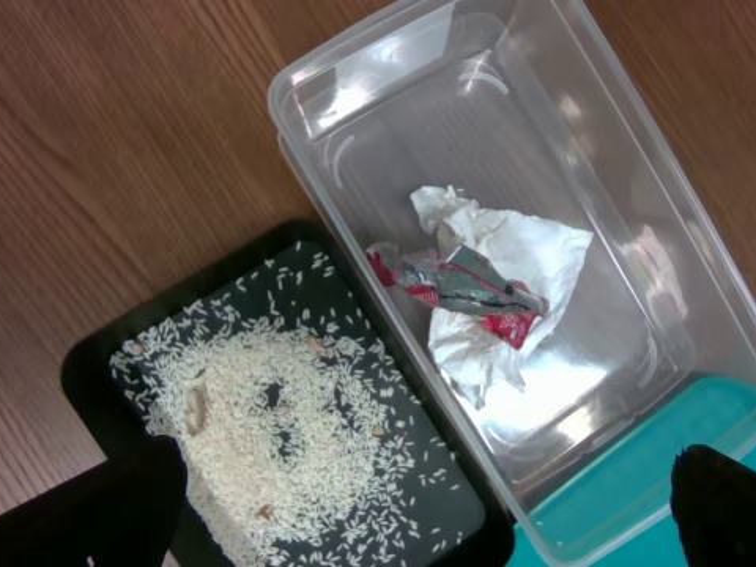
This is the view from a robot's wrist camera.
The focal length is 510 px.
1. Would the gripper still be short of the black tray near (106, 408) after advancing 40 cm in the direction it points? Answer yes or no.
No
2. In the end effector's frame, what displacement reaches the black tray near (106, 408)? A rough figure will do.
22 cm to the left, then 15 cm down, then 20 cm forward
